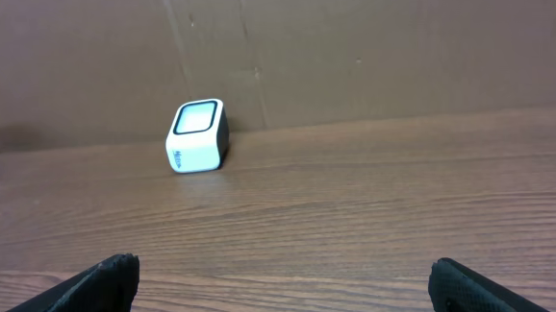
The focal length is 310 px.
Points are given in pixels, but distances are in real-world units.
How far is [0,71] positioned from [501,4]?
1004mm

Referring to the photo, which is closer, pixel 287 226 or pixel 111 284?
pixel 111 284

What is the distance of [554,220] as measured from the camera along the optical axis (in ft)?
1.007

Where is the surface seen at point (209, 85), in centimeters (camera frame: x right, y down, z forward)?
(-13.9, -14.2, 63.7)

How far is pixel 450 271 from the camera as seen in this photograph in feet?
0.272

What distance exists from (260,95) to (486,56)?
407 mm

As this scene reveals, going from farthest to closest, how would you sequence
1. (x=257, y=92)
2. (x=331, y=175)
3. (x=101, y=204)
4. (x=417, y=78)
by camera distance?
(x=257, y=92), (x=417, y=78), (x=101, y=204), (x=331, y=175)

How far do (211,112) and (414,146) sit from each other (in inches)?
13.48

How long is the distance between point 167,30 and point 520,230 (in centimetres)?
62.0

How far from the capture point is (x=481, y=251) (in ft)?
0.949

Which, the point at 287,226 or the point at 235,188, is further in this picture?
the point at 235,188

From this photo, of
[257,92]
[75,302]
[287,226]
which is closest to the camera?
[75,302]

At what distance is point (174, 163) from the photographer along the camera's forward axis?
0.531 metres

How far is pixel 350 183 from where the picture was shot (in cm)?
42.5

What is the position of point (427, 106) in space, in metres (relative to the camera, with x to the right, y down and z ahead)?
(0.282, -0.094, 0.582)

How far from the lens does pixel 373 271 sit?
292mm

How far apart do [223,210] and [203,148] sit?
13.4cm

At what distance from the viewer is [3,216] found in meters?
0.512

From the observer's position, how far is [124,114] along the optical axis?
706mm

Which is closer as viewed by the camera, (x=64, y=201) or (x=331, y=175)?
(x=331, y=175)

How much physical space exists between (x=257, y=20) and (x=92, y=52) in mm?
355

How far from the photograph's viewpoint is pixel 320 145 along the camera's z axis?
54.6cm

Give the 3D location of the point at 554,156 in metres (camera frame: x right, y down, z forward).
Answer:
(0.364, 0.000, 0.401)
